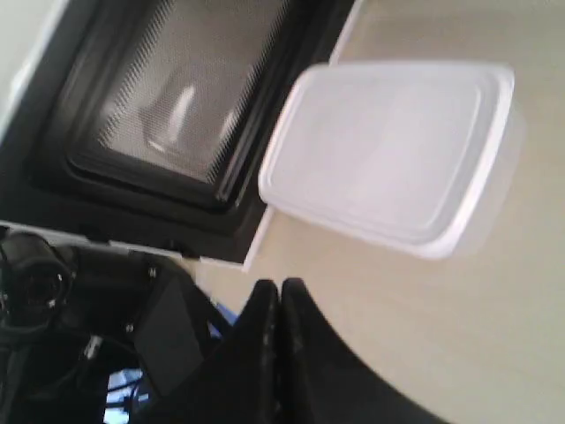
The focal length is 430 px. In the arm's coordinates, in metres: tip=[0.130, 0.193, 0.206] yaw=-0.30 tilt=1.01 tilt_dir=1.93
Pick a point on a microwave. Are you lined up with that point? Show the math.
Microwave: pixel (136, 130)
Going straight down, the gripper lands at: (524, 345)
Offset right in the image: about -0.219 m
Offset up in the image: about 0.166 m
Image right, in the arm's axes = (cos(yaw), sin(yaw)) = (cos(-0.30), sin(-0.30)) = (0.955, -0.296)
Image up, in the arm's axes = (-sin(yaw), cos(yaw)) = (0.296, 0.955)
Move = offset right * image right + offset up * image up = -0.219 * (0.955, -0.296) + 0.166 * (0.296, 0.955) = (-0.160, 0.223) m
Goal = tip + move = (0.130, 0.193) + (-0.160, 0.223) = (-0.030, 0.416) m
Length of the move = sqrt((-0.160)^2 + 0.223^2) = 0.274 m
Lined up (within 0.02 m)? 0.274 >= 0.02, so no
